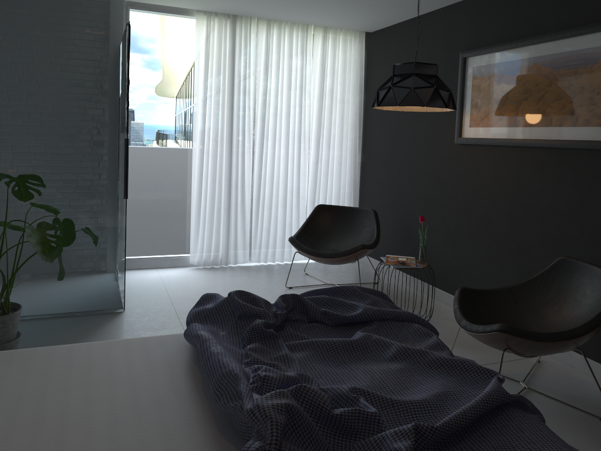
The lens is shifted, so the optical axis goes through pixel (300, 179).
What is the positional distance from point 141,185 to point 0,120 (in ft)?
5.57

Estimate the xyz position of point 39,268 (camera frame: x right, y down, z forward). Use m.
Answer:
(-1.81, 0.62, 3.59)

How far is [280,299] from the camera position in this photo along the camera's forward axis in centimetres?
222

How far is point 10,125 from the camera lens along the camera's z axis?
345cm

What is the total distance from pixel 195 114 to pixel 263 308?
3210 mm

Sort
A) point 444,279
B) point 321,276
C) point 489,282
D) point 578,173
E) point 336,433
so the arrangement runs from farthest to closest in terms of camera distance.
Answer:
point 321,276 > point 444,279 > point 489,282 > point 578,173 > point 336,433

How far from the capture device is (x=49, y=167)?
3556 millimetres

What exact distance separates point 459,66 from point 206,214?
2734mm

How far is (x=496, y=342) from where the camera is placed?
8.51 feet

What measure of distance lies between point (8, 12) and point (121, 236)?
5.47 feet

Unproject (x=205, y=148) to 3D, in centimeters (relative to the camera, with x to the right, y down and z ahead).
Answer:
(-94, -30, 510)

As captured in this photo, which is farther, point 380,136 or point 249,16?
point 380,136

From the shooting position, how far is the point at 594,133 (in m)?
3.04

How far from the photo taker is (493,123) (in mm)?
3811

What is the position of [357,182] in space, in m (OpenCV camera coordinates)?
(0.62, 0.03, 5.71)

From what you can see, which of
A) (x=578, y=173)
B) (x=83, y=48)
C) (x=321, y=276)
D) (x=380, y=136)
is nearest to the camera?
(x=578, y=173)

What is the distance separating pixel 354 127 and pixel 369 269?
152 centimetres

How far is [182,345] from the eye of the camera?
2180 mm

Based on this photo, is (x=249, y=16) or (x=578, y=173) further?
(x=249, y=16)

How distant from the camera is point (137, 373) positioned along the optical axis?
6.26 ft

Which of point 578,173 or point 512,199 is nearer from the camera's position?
point 578,173

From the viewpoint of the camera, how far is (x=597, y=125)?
119 inches

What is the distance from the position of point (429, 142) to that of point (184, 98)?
237cm
